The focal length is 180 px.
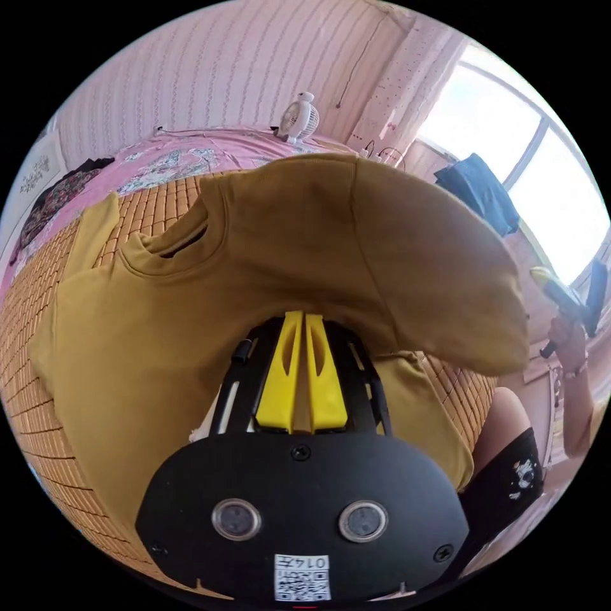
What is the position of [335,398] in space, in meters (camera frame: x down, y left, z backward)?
(0.035, -0.012, -0.068)

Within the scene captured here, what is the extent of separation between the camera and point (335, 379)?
7.5 centimetres

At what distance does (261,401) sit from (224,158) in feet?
2.143

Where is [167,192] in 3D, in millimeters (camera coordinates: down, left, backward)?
(-257, 303, -265)

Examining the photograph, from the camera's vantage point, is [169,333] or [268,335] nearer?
[268,335]

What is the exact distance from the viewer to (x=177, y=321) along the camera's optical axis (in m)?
0.161

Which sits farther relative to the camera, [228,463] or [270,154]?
[270,154]

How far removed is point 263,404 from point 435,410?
241 mm

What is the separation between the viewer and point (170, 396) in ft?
0.402

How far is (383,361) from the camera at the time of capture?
19.8cm

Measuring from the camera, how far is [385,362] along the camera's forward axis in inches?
7.81

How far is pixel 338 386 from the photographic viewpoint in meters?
0.072

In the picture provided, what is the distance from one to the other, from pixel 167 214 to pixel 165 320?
0.705 ft

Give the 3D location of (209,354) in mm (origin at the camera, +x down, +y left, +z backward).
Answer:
(42, 93, -153)

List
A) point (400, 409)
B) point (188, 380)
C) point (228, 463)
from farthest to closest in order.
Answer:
point (400, 409) → point (188, 380) → point (228, 463)

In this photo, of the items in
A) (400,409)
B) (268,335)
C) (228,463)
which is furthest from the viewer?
(400,409)

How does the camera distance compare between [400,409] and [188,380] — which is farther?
[400,409]

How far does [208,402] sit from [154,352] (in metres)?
0.074

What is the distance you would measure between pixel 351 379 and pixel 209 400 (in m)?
0.130

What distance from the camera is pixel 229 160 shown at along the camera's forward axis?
39.5cm

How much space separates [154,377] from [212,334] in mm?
73

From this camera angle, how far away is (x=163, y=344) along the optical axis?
0.143 meters

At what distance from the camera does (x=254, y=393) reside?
2.67 inches
